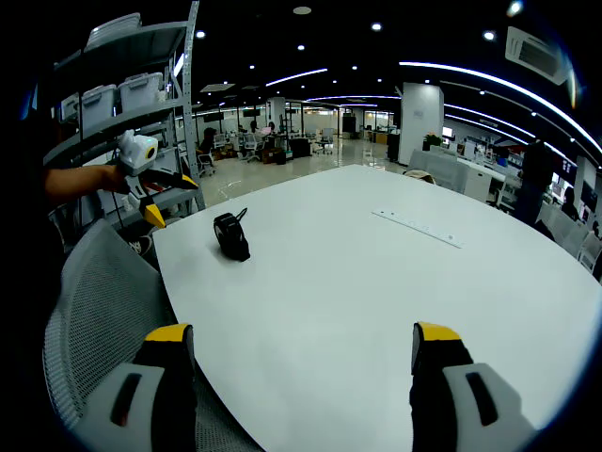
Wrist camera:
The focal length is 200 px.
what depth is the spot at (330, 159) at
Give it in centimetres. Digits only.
477.3
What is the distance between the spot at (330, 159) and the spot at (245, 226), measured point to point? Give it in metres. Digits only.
4.693
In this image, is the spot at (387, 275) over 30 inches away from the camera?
No
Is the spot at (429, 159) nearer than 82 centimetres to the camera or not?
No
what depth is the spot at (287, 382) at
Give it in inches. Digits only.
7.7
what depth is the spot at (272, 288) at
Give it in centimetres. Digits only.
34.1
